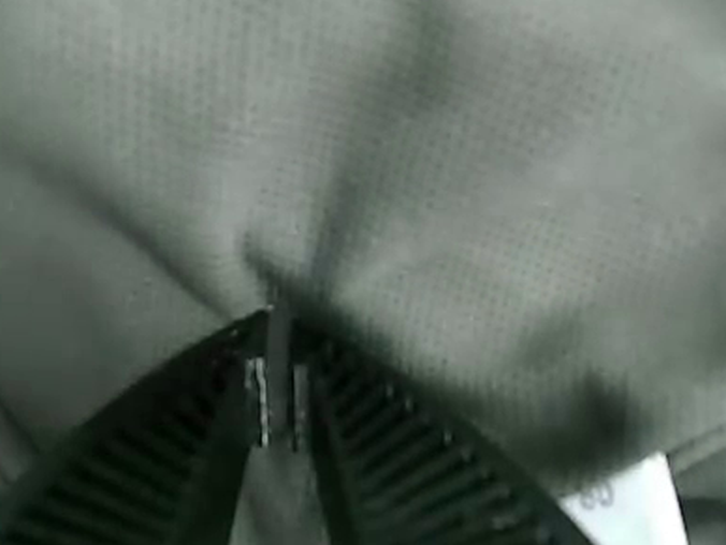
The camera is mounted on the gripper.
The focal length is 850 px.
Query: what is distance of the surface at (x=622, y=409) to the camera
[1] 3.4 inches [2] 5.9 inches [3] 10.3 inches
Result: [2] 5.9 inches
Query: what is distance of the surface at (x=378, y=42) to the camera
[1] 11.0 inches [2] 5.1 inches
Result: [2] 5.1 inches
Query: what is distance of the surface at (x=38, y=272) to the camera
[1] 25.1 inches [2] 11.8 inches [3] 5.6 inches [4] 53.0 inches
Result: [3] 5.6 inches
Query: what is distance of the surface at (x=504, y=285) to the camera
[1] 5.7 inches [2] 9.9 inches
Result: [1] 5.7 inches
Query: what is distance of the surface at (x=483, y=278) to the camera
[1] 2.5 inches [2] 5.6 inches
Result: [2] 5.6 inches
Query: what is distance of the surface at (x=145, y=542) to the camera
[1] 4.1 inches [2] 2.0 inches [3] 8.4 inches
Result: [1] 4.1 inches
